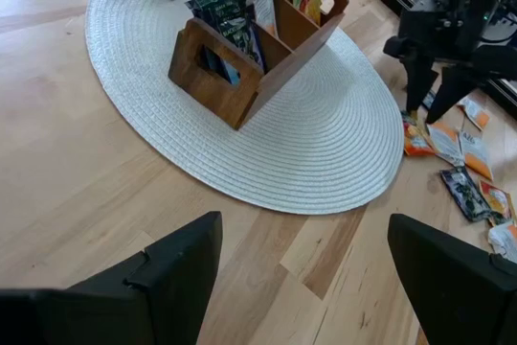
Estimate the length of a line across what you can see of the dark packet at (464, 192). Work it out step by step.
Physical size ≈ 7.3 cm
Edge pixels: (450, 169), (482, 219)
Size in the image = √((482 − 450)² + (219 − 169)²) = 59 px
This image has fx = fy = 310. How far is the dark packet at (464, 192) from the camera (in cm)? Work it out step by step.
Depth = focal length × physical size / size in the image = 310 × 7.3 / 59 = 38.4 cm
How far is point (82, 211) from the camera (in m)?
0.194
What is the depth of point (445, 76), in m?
0.386
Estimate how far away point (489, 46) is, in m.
0.339
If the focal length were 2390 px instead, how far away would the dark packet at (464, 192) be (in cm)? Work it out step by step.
Depth = focal length × physical size / size in the image = 2390 × 7.3 / 59 = 295.7 cm
